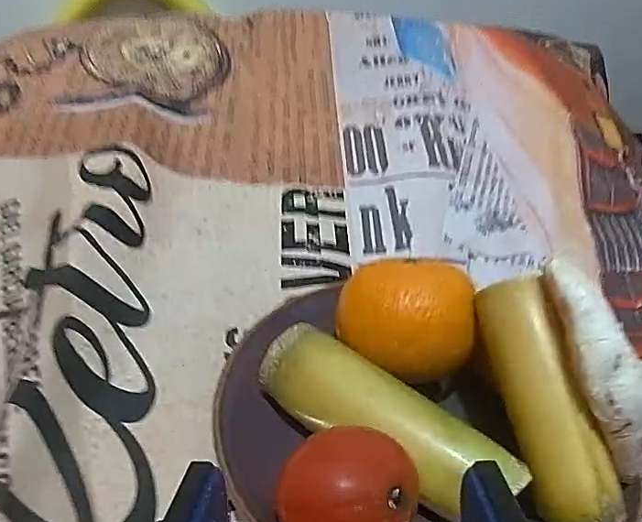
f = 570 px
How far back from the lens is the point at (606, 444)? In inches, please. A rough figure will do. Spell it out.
seven inches
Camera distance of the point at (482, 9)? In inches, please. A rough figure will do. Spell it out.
fifty-one inches
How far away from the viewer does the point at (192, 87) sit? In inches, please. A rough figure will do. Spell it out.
seventeen inches
